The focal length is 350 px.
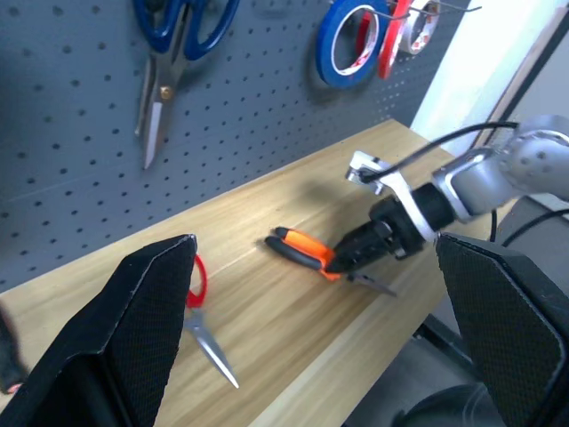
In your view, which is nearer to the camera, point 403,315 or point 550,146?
point 550,146

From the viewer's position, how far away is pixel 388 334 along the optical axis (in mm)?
372

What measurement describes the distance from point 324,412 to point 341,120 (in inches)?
17.22

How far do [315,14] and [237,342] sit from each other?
35.8 cm

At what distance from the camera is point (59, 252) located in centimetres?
34.0

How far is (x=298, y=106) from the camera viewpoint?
0.47m

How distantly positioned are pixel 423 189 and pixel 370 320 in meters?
0.15

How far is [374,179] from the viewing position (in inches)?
13.90

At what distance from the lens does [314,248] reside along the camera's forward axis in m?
0.41

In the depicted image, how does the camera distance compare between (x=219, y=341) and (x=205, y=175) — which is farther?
(x=205, y=175)

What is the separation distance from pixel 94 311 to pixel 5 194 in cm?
27.7

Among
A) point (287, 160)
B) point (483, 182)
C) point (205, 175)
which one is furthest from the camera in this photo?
point (287, 160)

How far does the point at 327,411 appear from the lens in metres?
0.31

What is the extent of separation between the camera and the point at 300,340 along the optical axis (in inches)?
13.65

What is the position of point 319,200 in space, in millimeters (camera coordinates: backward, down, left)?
(-499, -21, -51)

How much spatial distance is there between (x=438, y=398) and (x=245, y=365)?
33.2 cm

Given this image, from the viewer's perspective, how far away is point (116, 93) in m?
0.28

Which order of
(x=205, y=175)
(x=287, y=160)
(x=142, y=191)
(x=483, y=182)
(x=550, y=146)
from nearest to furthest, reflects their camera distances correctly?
1. (x=550, y=146)
2. (x=483, y=182)
3. (x=142, y=191)
4. (x=205, y=175)
5. (x=287, y=160)

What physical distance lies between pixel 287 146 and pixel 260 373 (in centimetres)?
31.7

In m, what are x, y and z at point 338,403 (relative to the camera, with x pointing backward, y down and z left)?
(-0.313, 0.170, -0.049)

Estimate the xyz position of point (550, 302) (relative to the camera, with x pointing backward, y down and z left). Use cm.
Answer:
(-6.4, 1.6, -5.0)

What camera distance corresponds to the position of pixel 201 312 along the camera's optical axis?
0.35m

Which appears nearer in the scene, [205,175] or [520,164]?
[520,164]
